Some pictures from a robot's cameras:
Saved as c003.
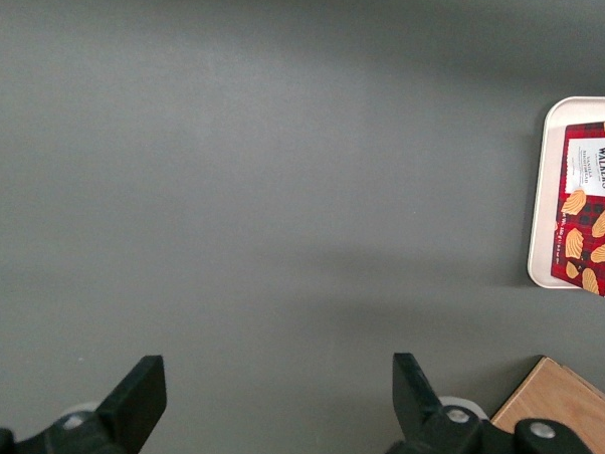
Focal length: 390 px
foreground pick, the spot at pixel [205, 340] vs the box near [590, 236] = the box near [590, 236]
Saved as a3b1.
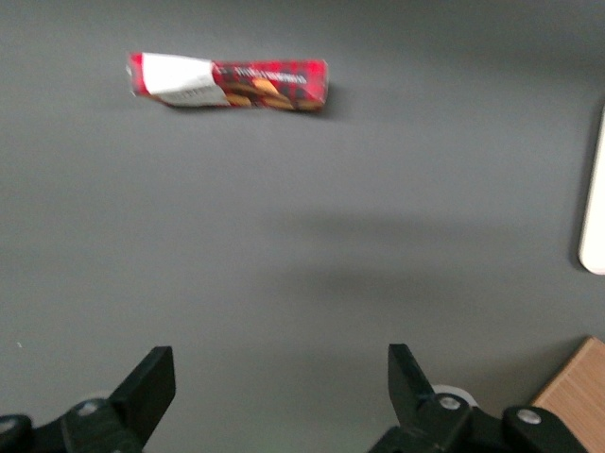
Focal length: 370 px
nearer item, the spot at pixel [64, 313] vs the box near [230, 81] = the box near [230, 81]
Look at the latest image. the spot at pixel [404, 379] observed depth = 4.8 inches
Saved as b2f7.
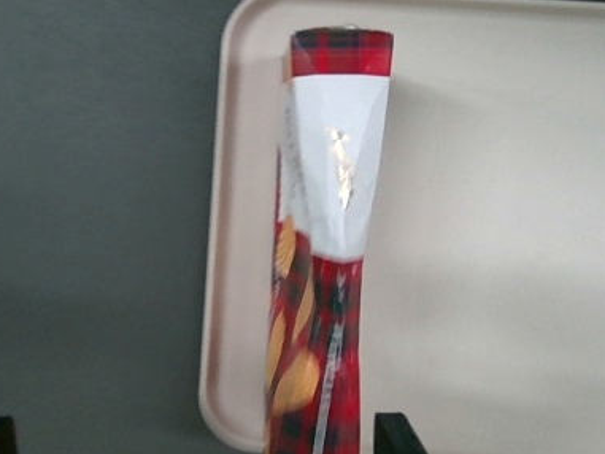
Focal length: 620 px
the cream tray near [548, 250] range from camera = 14.1 inches
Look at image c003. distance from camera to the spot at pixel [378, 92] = 20.7 inches
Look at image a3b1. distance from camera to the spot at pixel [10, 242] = 21.3 inches
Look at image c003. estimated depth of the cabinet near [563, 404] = 20.3 inches
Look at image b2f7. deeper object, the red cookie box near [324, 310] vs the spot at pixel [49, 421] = the spot at pixel [49, 421]
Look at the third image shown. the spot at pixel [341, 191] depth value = 9.4 inches
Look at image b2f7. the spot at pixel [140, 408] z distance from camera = 14.4 inches
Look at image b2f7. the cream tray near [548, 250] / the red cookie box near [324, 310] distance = 6.7 inches
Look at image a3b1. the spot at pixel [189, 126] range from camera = 19.8 inches
